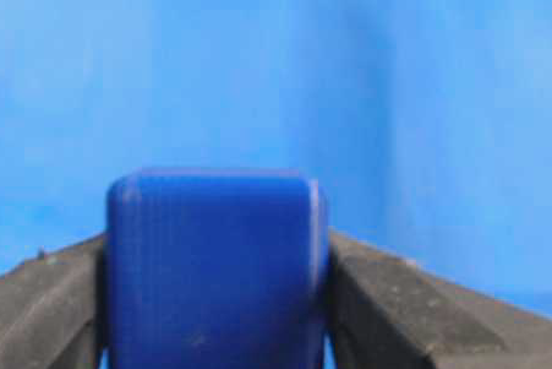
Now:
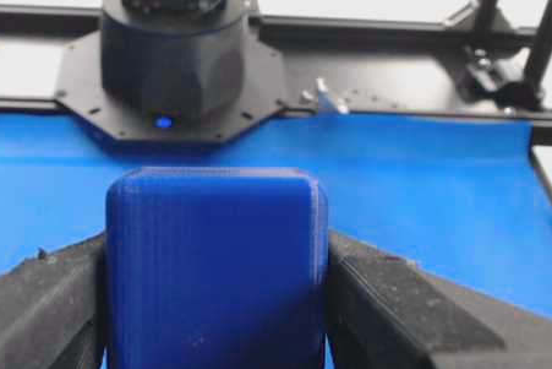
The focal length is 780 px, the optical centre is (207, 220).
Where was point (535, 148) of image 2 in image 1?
out of view
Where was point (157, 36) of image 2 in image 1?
out of view
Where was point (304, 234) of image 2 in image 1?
moved
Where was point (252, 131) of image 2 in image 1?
out of view
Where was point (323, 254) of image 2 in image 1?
on the gripper
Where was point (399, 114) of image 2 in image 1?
out of view
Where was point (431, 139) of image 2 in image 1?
out of view
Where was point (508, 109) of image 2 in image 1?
out of view
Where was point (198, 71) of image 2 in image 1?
out of view
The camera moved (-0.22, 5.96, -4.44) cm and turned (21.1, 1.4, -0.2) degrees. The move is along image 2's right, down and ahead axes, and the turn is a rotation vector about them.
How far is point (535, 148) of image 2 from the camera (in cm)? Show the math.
Match in image 1: out of view, so can't triangulate
Estimated depth ≈ 68.5 cm
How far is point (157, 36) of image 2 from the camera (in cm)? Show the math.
Match in image 1: out of view, so can't triangulate
Estimated depth ≈ 60.5 cm
